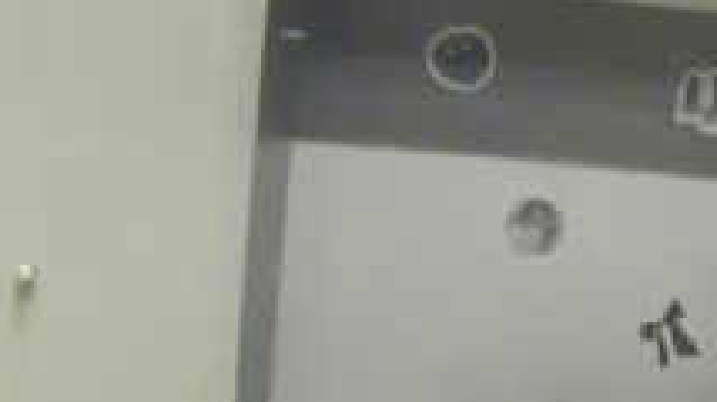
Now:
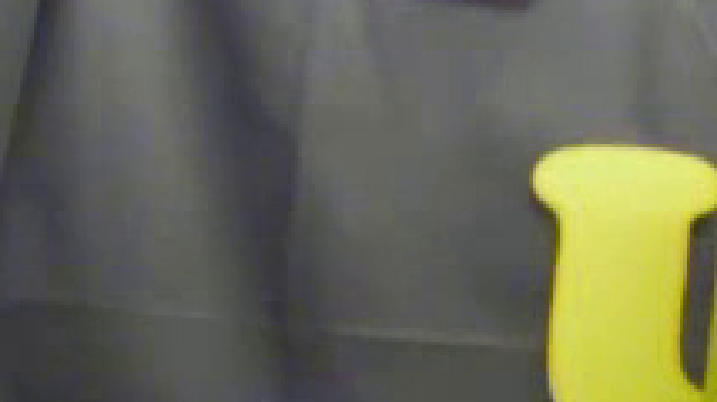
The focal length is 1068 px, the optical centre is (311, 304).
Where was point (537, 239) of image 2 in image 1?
hidden
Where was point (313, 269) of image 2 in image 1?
out of view
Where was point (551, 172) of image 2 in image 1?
out of view
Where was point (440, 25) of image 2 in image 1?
out of view
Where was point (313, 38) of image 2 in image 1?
out of view
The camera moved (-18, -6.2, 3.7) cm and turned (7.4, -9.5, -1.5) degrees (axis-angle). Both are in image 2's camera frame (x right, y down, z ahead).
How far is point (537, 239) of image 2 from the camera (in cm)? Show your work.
Match in image 1: hidden, so can't triangulate
Depth ≈ 93.4 cm
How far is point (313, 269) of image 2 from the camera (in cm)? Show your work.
Match in image 1: out of view, so can't triangulate
Depth ≈ 97.7 cm
